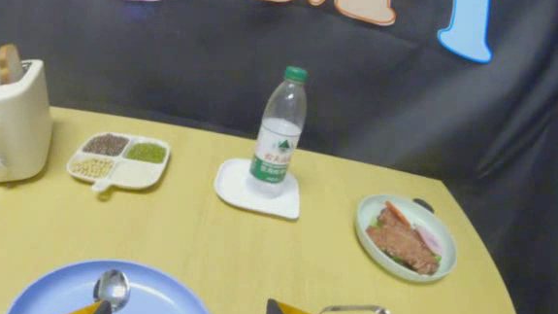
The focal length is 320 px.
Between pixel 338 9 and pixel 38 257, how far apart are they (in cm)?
68.7

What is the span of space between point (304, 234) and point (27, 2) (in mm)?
838

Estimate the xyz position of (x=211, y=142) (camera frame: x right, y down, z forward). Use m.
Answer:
(-0.133, -0.034, 0.621)

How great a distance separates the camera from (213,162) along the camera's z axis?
55.4cm

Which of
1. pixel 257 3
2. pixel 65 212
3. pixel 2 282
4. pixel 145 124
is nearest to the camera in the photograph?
pixel 2 282

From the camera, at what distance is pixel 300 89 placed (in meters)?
0.436

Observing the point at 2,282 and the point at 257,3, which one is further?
the point at 257,3

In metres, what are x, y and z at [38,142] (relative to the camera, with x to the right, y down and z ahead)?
(-0.359, -0.034, 0.382)

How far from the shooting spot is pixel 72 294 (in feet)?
0.800

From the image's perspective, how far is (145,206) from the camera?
40.8 centimetres

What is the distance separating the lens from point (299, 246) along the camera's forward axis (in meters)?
0.422

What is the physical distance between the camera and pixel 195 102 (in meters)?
0.675

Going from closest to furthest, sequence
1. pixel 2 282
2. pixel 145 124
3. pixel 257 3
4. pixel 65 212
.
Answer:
pixel 2 282
pixel 65 212
pixel 257 3
pixel 145 124

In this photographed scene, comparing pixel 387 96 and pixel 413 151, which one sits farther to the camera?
pixel 413 151

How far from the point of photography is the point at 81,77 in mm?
625

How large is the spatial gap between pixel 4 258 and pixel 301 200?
0.449 metres

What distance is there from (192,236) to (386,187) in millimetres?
426

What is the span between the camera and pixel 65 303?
0.230 m

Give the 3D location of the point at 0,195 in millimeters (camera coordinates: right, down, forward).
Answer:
(-406, 58, 334)

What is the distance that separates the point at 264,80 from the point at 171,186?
32.9 centimetres

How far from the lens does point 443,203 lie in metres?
0.640

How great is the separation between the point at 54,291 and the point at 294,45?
61.7cm
